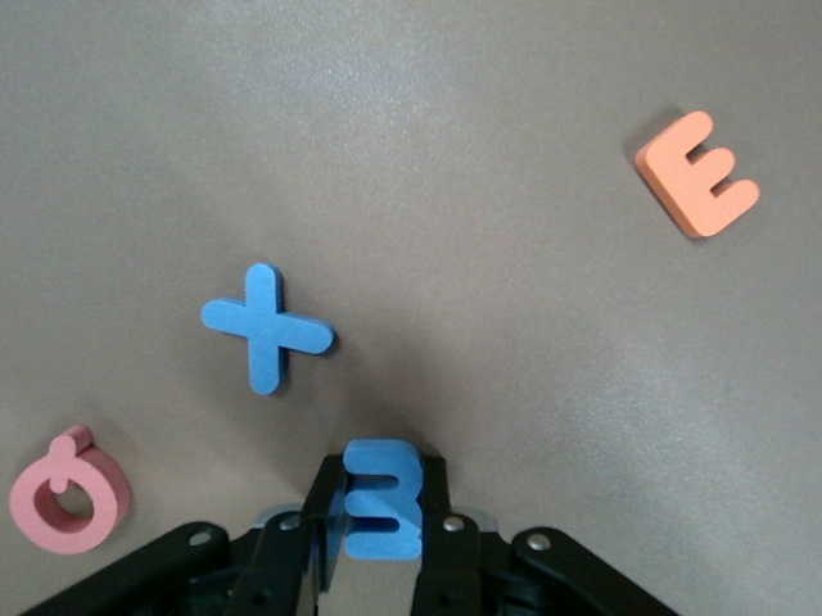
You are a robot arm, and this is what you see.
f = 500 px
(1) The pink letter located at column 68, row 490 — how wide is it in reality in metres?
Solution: about 0.035 metres
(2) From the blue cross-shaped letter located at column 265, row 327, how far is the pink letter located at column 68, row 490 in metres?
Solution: about 0.087 metres
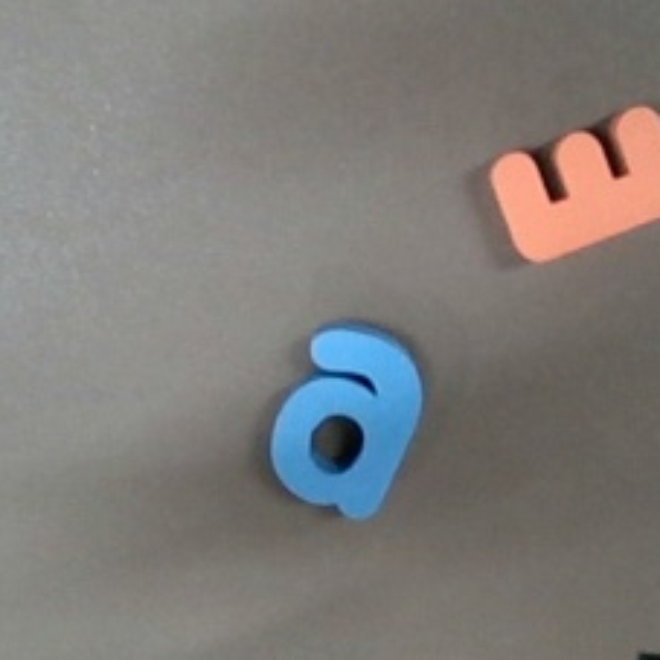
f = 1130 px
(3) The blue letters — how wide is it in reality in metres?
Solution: about 0.024 metres
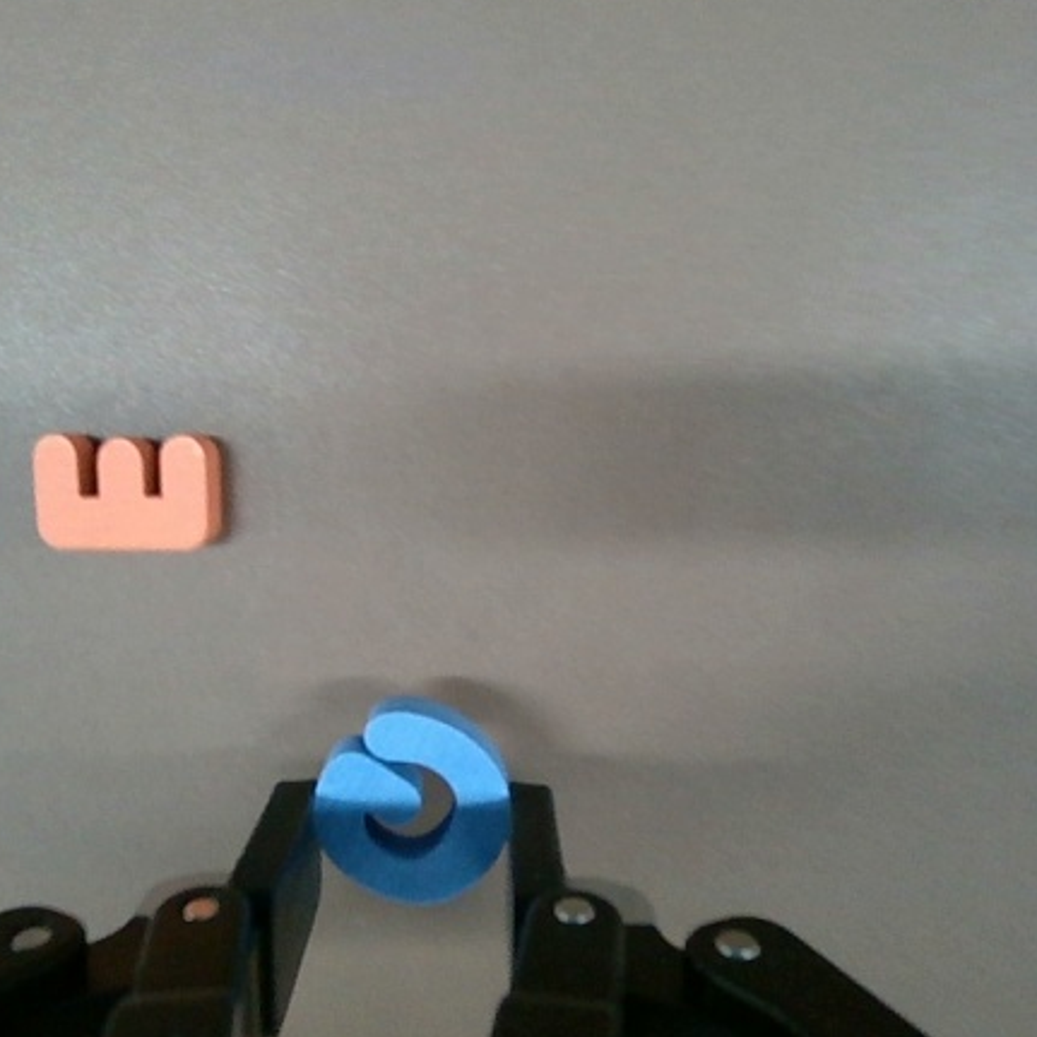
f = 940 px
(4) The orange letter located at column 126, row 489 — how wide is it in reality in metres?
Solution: about 0.020 metres
